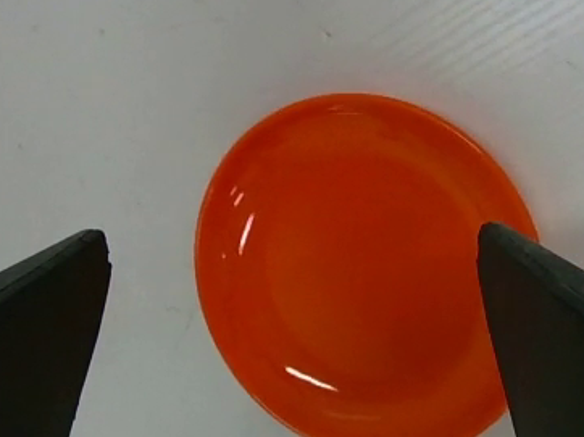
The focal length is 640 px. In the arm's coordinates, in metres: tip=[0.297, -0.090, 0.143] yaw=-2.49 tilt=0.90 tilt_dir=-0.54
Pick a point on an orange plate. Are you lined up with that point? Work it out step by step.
Orange plate: at (346, 210)
Going straight down, the gripper lands at: (425, 190)
Error right in the image ≈ -0.034 m
Error up in the image ≈ -0.010 m
Image right, in the arm's axes = (cos(yaw), sin(yaw)) = (cos(-2.49), sin(-2.49)) = (-0.795, -0.606)
Image up, in the arm's axes = (-sin(yaw), cos(yaw)) = (0.606, -0.795)
Move = error right × image right + error up × image up = -0.034 × (-0.795, -0.606) + (-0.010) × (0.606, -0.795) = (0.021, 0.029) m
Target = tip + move = (0.297, -0.090) + (0.021, 0.029) = (0.318, -0.061) m
Length of the move = √(0.021² + 0.029²) = 0.036 m
Lined up (within 0.02 m)? 0.036 ≥ 0.02, so no
